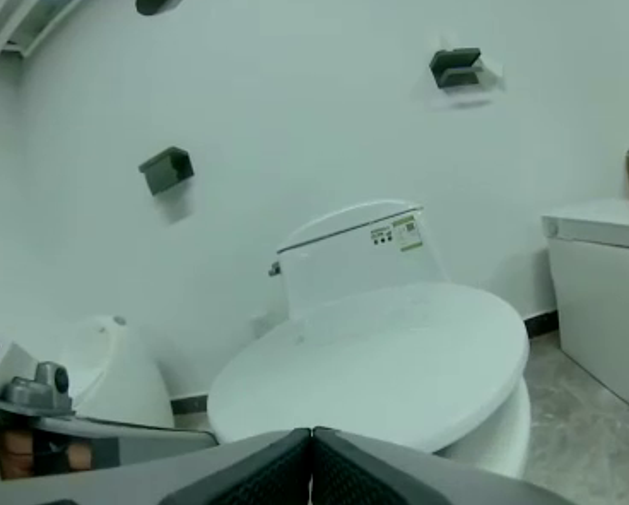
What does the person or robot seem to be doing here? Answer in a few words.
Possibly tending to a toilet

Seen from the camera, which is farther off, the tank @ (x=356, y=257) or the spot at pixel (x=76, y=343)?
the spot at pixel (x=76, y=343)

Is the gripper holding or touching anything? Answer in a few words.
Nothing that can be seen

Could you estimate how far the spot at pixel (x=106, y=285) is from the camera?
about 109.1 cm

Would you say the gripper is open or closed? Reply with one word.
Closed

